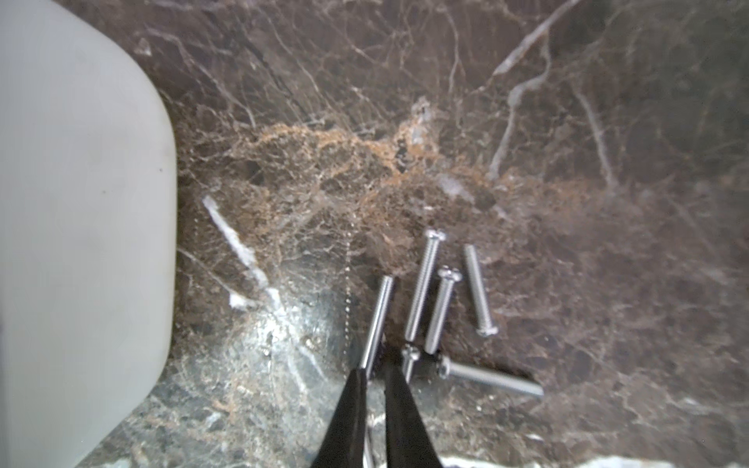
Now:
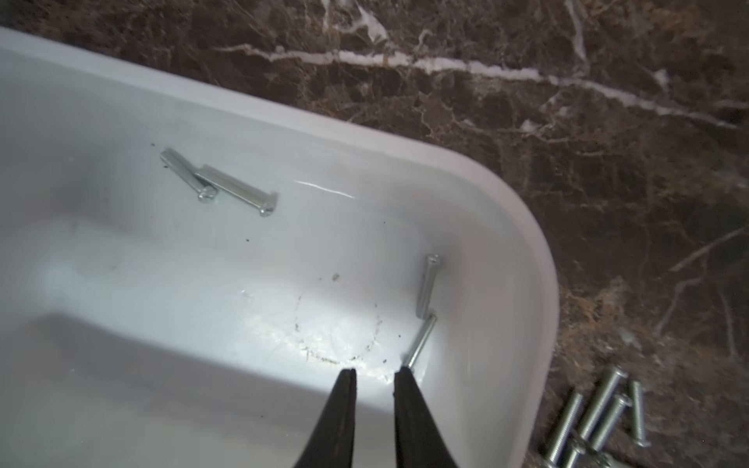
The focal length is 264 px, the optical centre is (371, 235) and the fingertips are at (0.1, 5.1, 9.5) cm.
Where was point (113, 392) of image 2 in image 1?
out of view
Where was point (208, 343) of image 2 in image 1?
out of view
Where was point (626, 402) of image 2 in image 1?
[451, 276]
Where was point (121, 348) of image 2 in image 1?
out of view
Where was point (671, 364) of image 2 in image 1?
[522, 215]
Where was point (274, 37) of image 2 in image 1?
out of view
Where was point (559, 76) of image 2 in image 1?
out of view
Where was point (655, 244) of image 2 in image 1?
[466, 35]
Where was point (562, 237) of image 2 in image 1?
[328, 55]
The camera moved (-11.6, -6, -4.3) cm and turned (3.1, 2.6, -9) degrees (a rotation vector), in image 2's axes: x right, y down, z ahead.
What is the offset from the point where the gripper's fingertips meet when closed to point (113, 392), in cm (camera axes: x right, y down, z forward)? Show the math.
In image 1: out of view, so can't triangulate
Depth ≈ 14.1 cm
Right of the camera ≈ -13.9 cm
Down from the camera ≈ 7.9 cm
From the fingertips = (right, down, depth) - fingertips = (-13.9, 7.9, 14.1) - (0.1, 5.1, 9.5) = (-14.0, 2.8, 4.6) cm
Would closing now pinch that exact spot? no
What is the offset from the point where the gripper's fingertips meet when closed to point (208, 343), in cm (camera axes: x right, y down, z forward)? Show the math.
In image 1: out of view, so can't triangulate
Depth ≈ 14.2 cm
Right of the camera ≈ -8.8 cm
Down from the camera ≈ 5.5 cm
From the fingertips = (right, down, depth) - fingertips = (-8.8, 5.5, 14.2) - (0.1, 5.1, 9.5) = (-8.9, 0.4, 4.7) cm
Would closing now pinch that exact spot? no
